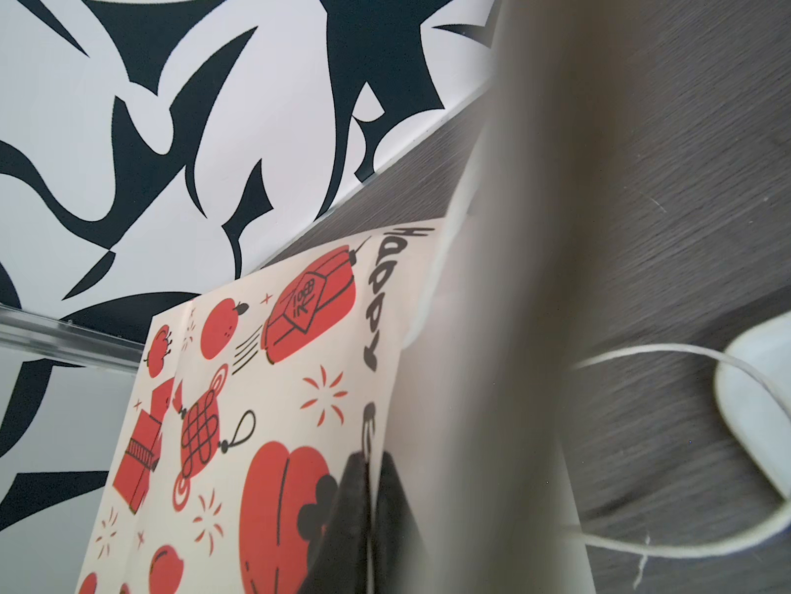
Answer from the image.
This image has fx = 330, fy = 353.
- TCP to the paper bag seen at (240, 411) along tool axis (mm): 49
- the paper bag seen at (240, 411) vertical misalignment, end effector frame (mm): down: 27
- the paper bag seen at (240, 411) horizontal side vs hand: left
